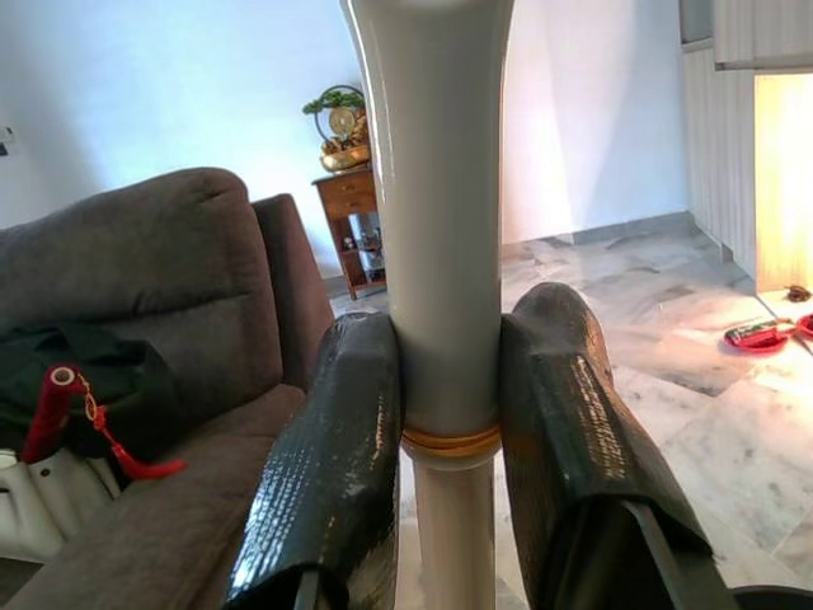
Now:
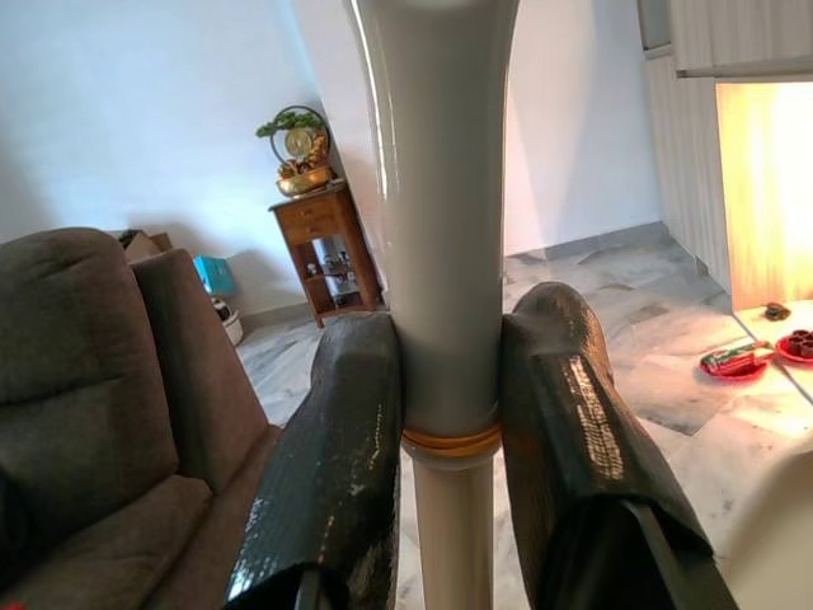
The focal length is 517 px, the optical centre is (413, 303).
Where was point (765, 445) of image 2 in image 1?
[784, 405]
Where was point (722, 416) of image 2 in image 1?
[744, 381]
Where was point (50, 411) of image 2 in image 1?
[191, 318]
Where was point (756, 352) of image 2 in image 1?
[778, 327]
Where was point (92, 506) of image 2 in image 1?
[222, 400]
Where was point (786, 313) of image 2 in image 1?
[808, 295]
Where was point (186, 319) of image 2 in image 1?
[294, 253]
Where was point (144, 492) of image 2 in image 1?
[261, 393]
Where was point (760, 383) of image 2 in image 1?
[780, 354]
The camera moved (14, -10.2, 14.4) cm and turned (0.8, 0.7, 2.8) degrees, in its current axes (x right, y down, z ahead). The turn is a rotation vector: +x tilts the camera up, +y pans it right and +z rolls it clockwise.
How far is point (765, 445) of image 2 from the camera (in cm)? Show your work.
Same point in image 1: (784, 405)
Lens distortion: small
With the camera's turn undone = (784, 405) rotated by (-0.8, -0.7, -2.8) degrees = (780, 394)
Shift in y = 394 - 445 = -51 px
Pixels from centre = 394 - 303 = 91 px
Depth = (focal length * move down - pixels from centre * move ahead) / shift = (517 * (-10.2) - 91 * 14.4) / (-51) = (-5273.4 - 1310.4) / (-51) = -6583.8 / (-51) = 129.1 cm
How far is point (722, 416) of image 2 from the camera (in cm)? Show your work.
Same point in image 1: (744, 381)
Lens distortion: small
With the camera's turn undone = (744, 381) rotated by (-0.8, -0.7, -2.8) degrees = (739, 372)
Shift in y = 372 - 416 = -44 px
Pixels from centre = 372 - 303 = 69 px
Depth = (focal length * move down - pixels from centre * move ahead) / shift = (517 * (-10.2) - 69 * 14.4) / (-44) = (-5273.4 - 993.6) / (-44) = -6267 / (-44) = 142.4 cm
